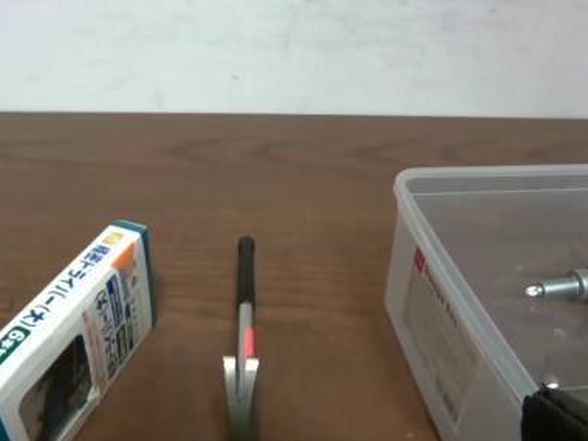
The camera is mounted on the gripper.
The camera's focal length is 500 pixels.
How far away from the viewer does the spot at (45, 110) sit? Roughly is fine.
around 0.58 metres
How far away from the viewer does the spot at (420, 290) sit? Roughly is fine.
around 0.28 metres
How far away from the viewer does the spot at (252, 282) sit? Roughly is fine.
around 0.35 metres
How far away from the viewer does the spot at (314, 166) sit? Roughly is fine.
around 0.52 metres
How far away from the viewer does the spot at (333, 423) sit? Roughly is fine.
around 0.28 metres
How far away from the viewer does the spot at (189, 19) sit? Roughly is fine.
around 0.54 metres
